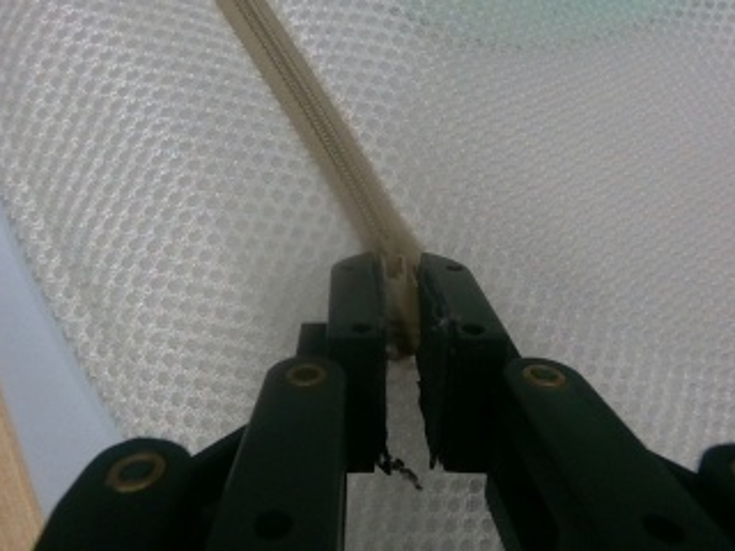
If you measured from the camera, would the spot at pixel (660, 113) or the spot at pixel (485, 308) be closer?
The spot at pixel (485, 308)
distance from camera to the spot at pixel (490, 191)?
Around 14.6 centimetres
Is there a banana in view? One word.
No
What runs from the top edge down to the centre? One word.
Zipper
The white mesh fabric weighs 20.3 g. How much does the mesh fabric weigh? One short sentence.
The mesh fabric weighs 20.3 g.
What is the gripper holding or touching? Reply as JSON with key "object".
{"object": "zipper"}
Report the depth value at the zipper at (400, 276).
Around 11.2 centimetres
